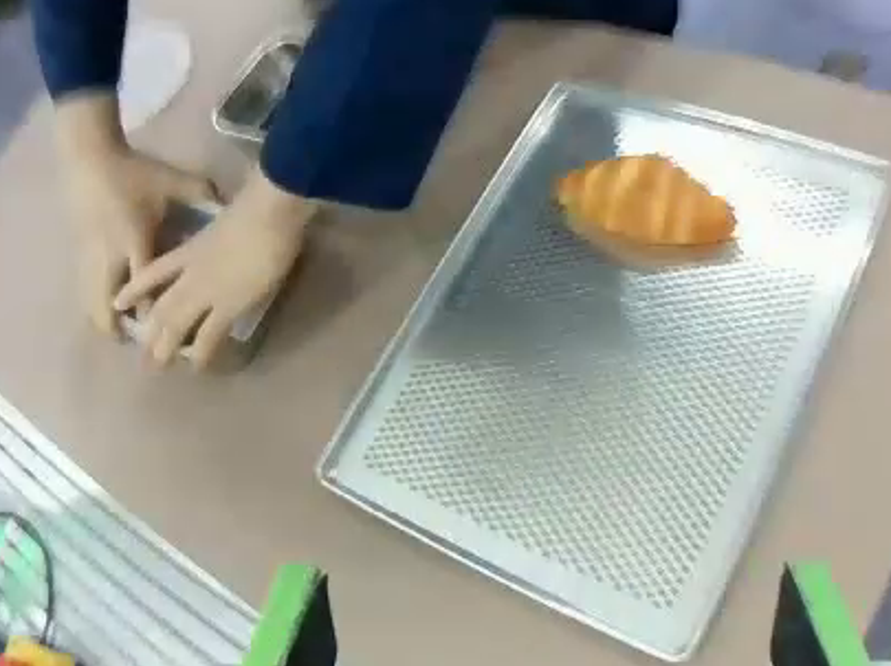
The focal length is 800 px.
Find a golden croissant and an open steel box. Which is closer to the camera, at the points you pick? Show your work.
Golden croissant: at (647, 203), depth: about 57.7 cm
Open steel box: at (260, 84), depth: about 76.5 cm
Depths: 57.7 < 76.5
Answer: golden croissant
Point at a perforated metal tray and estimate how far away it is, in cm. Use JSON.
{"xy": [592, 423], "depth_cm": 56.0}
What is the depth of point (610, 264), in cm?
61.2
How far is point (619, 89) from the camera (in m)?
0.688
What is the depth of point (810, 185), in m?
0.600
